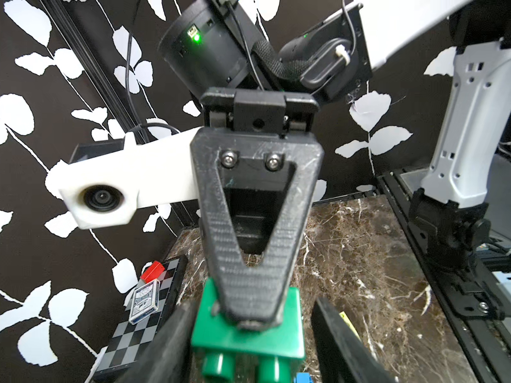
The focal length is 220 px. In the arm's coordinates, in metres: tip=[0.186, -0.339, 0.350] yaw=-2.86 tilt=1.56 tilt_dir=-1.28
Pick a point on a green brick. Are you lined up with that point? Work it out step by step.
Green brick: at (247, 343)
Where the gripper would land if it went straight down: (251, 307)
Error right in the image ≈ 0.008 m
Error up in the image ≈ -0.026 m
Image right, in the arm's axes = (cos(yaw), sin(yaw)) = (cos(-2.86), sin(-2.86)) = (-0.961, -0.278)
Image up, in the arm's axes = (-sin(yaw), cos(yaw)) = (0.278, -0.961)
Move = error right × image right + error up × image up = 0.008 × (-0.961, -0.278) + (-0.026) × (0.278, -0.961) = (-0.015, 0.023) m
Goal = tip + move = (0.186, -0.339) + (-0.015, 0.023) = (0.171, -0.316) m
Distance to move = √((-0.015)² + 0.023²) = 0.027 m
Lined up (within 0.02 m)? 0.027 ≥ 0.02, so no
